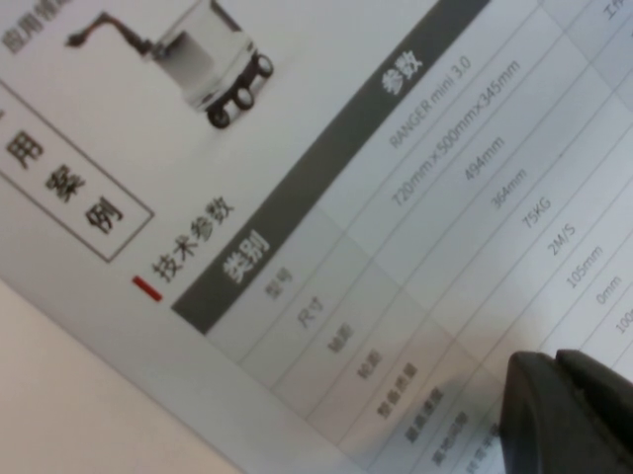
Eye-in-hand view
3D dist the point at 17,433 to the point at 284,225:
61 millimeters
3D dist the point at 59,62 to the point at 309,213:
53 millimeters
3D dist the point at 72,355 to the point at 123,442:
19 millimeters
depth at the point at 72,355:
108 millimeters
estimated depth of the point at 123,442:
111 millimeters
